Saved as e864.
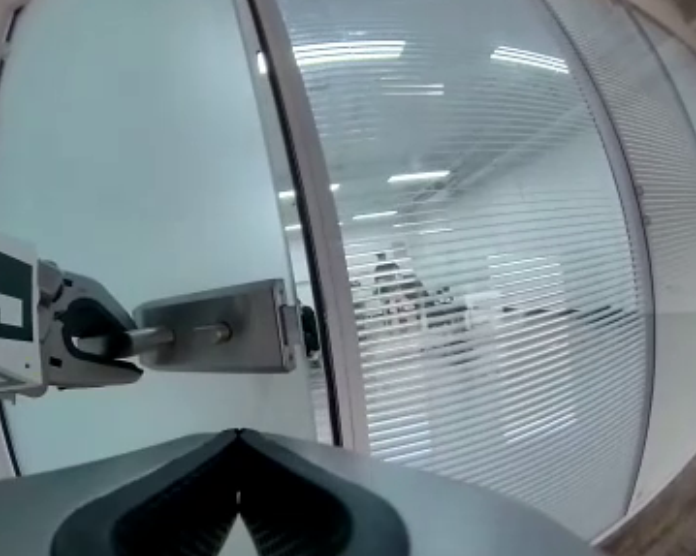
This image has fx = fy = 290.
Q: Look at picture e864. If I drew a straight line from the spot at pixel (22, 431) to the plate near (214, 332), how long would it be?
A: 79.6 cm.
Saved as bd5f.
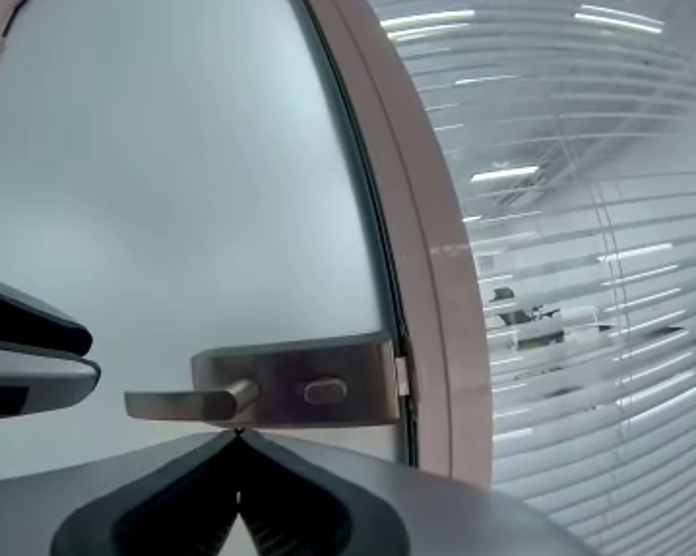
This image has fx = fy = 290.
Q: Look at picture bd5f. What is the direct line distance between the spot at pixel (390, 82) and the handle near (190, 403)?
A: 31.4 cm.
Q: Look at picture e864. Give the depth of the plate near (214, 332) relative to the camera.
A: 23.8 cm.
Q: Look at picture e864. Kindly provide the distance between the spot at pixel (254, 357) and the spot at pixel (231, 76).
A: 68.3 cm.
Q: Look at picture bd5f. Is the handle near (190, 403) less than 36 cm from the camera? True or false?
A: True.
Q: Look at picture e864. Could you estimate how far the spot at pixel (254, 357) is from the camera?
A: 23.9 cm.
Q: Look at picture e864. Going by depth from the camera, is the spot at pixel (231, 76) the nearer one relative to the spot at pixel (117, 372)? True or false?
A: False.
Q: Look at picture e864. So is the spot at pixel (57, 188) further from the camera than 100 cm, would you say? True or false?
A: False.
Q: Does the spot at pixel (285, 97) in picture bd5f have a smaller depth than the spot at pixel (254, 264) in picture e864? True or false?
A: True.
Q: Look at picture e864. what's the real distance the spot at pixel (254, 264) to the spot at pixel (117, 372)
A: 39.8 cm.
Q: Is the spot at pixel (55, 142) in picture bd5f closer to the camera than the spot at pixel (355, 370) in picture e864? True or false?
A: True.
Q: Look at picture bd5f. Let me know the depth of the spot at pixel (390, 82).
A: 24.7 cm.
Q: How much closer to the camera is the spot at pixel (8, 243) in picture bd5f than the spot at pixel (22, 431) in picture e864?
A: 12.2 cm.
